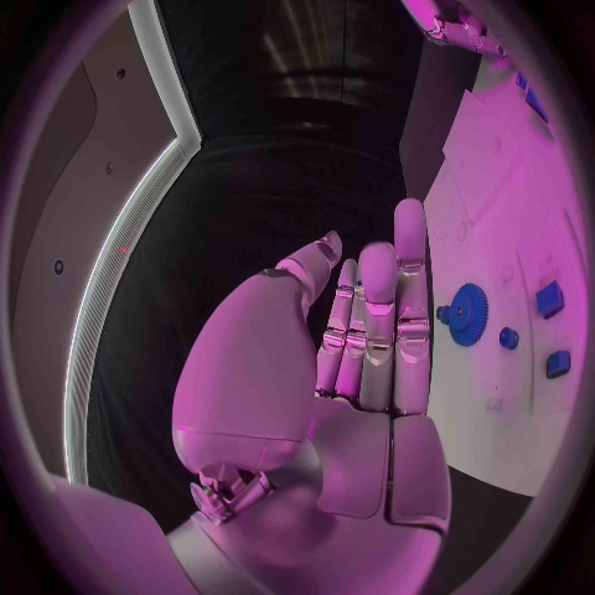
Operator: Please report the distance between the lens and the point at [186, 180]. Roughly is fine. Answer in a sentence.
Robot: The camera sees the point at [186, 180] at a depth of 103 cm.
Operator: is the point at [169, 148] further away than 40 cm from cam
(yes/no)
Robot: yes
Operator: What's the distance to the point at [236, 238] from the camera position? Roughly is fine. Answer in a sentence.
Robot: The camera is separated from the point at [236, 238] by 75 cm.
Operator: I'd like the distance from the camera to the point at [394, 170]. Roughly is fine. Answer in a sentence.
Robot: The distance from the camera to the point at [394, 170] is 71 cm.
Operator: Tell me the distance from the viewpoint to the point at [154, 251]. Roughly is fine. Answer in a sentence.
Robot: The estimated depth of the point at [154, 251] from the camera is 87 cm.
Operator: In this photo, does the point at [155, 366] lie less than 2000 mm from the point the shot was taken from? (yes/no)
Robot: yes
